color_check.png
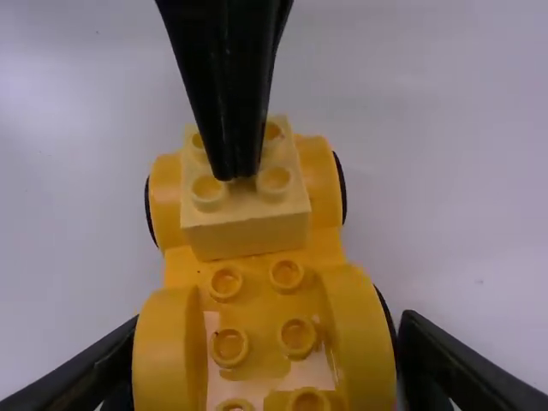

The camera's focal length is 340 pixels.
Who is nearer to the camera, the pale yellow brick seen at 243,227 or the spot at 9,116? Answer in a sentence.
From the camera's viewpoint, the closer of the pale yellow brick seen at 243,227 and the spot at 9,116 is the pale yellow brick seen at 243,227.
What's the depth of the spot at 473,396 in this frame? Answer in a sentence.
In camera coordinates, the spot at 473,396 has a depth of 2.4 in.
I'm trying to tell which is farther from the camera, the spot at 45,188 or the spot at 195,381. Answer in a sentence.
For the spot at 45,188 versus the spot at 195,381, the deeper object is the spot at 45,188.
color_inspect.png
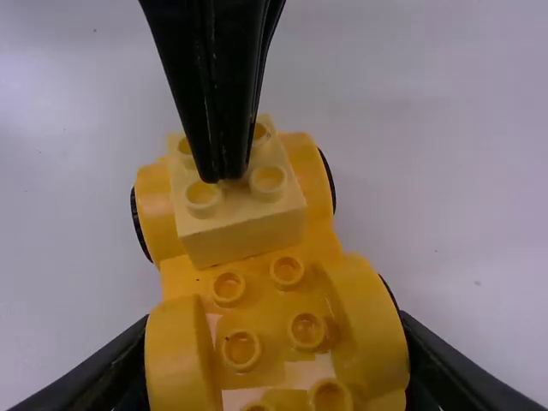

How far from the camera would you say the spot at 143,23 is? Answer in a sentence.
The distance between the lens and the spot at 143,23 is 8.4 in.
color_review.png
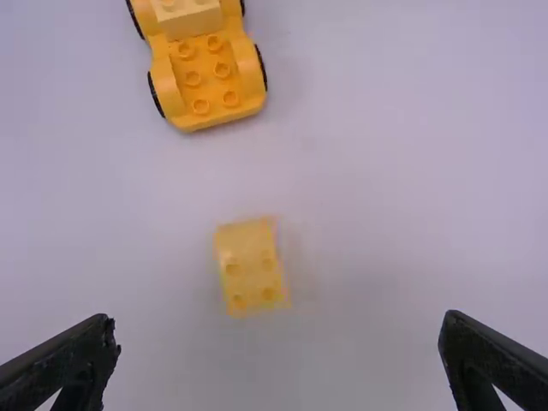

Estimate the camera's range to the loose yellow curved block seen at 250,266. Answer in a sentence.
The distance from the camera to the loose yellow curved block seen at 250,266 is 6.7 in.
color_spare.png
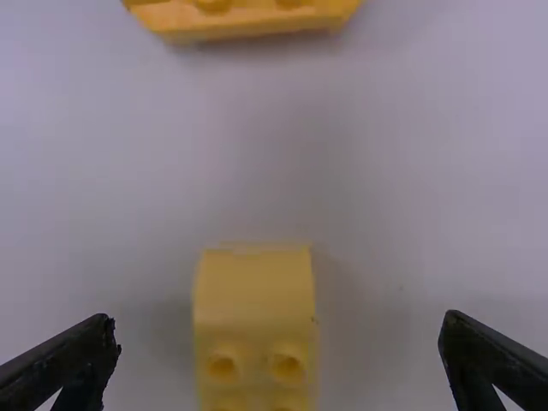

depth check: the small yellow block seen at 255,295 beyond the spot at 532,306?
No.
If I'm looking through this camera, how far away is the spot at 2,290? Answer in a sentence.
In this image, the depth of the spot at 2,290 is roughly 4.1 in.
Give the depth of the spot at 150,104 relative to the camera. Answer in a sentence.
The distance between the lens and the spot at 150,104 is 3.6 in.
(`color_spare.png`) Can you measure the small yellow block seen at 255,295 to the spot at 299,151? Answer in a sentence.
The vector from the small yellow block seen at 255,295 to the spot at 299,151 has a length of 1.6 in.
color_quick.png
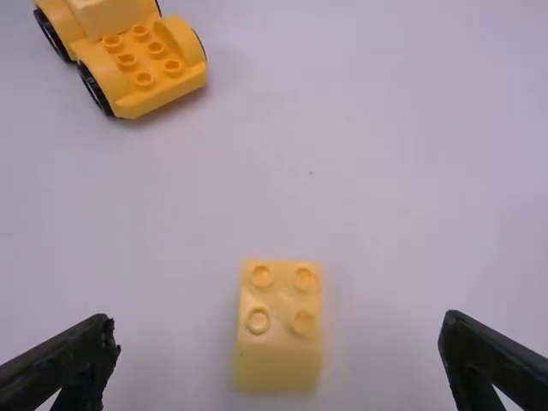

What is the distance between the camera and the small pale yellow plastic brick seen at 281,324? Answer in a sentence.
In camera coordinates, the small pale yellow plastic brick seen at 281,324 has a depth of 4.8 in.
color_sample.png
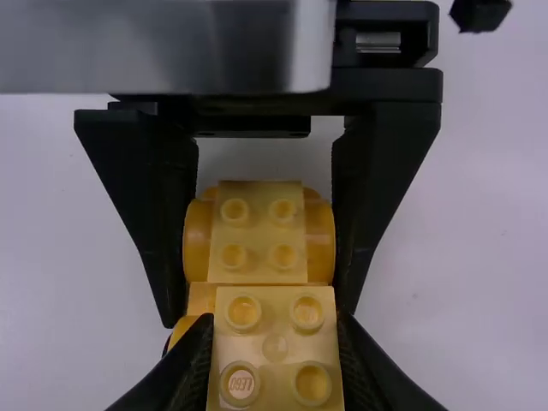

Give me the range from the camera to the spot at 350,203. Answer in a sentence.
The distance from the camera to the spot at 350,203 is 4.3 in.
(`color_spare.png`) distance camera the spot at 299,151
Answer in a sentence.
From the lens, the spot at 299,151 is about 3.7 in away.
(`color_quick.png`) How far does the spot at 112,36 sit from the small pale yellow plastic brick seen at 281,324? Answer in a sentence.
A string stretched from the small pale yellow plastic brick seen at 281,324 to the spot at 112,36 would measure 6.6 in.
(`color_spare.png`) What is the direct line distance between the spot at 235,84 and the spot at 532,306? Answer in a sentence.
The spot at 532,306 lies at a distance from the spot at 235,84 of about 4.5 in.
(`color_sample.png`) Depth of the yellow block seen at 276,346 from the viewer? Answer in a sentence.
The camera is separated from the yellow block seen at 276,346 by 3.3 in.
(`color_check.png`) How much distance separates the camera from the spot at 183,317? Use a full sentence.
The camera's distance to the spot at 183,317 comes out to 3.0 in.
